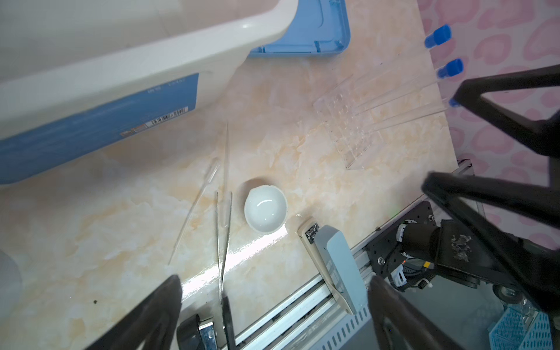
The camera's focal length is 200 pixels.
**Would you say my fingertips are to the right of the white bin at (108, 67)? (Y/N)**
Y

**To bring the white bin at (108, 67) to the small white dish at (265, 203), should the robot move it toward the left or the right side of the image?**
right

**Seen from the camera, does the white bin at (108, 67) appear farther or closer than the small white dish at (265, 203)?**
closer

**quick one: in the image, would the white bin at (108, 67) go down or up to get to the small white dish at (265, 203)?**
down

